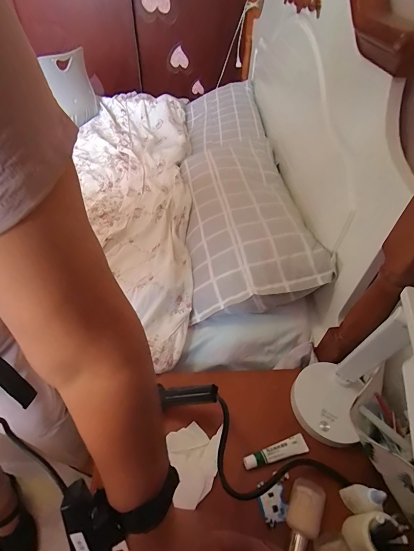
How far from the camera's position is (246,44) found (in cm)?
134.4

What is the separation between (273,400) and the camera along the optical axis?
1.835 feet

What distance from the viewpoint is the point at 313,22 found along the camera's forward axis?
70.0cm

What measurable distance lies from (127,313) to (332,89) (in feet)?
2.41

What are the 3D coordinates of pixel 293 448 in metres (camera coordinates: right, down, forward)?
(0.145, 0.292, 0.502)

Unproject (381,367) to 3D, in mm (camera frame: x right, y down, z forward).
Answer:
(266, 140, 456)

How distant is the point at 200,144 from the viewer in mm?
1079

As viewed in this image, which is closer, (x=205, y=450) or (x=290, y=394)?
(x=205, y=450)

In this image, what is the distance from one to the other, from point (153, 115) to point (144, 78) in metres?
0.69

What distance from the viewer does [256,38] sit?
1249mm

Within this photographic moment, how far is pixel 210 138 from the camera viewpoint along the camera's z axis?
113.1 centimetres

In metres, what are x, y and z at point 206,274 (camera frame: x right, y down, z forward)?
(-0.002, -0.002, 0.705)

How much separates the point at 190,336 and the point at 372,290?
387mm

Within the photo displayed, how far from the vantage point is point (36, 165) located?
0.484 feet

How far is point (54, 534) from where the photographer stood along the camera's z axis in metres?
0.84

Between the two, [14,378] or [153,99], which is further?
[153,99]

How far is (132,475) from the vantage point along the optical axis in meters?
0.25

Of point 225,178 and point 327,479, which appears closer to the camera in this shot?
point 327,479

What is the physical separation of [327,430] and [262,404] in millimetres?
115

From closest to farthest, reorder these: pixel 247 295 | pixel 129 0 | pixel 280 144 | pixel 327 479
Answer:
pixel 327 479
pixel 247 295
pixel 280 144
pixel 129 0

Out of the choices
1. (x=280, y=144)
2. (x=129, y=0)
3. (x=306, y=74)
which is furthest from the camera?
(x=129, y=0)

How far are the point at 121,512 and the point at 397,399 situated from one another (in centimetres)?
54.6

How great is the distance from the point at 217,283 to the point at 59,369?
481 mm
